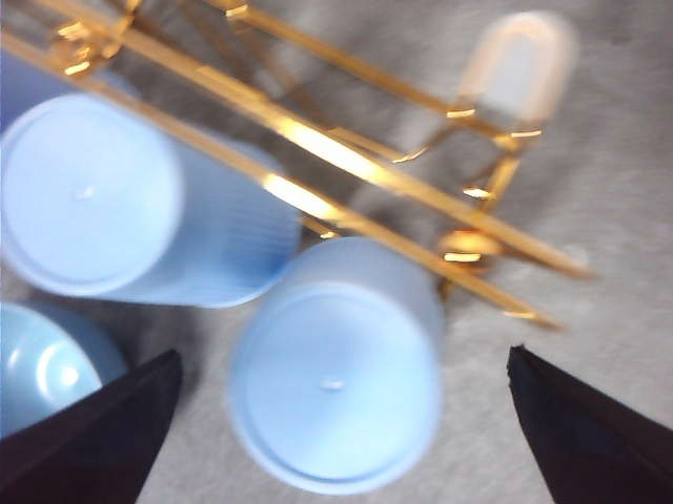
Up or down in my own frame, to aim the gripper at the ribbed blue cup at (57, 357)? Move down.
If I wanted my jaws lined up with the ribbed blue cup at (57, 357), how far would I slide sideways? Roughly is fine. From here, 17 centimetres to the left.
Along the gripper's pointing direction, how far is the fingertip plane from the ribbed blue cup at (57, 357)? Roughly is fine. About 14 centimetres.
